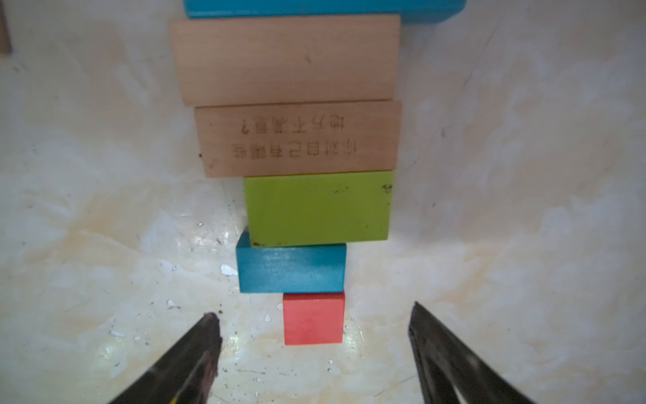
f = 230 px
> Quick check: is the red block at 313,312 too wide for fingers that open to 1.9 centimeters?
yes
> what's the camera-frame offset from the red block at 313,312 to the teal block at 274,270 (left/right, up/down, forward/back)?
left by 1.8 centimeters, up by 2.1 centimeters, back by 0.7 centimeters
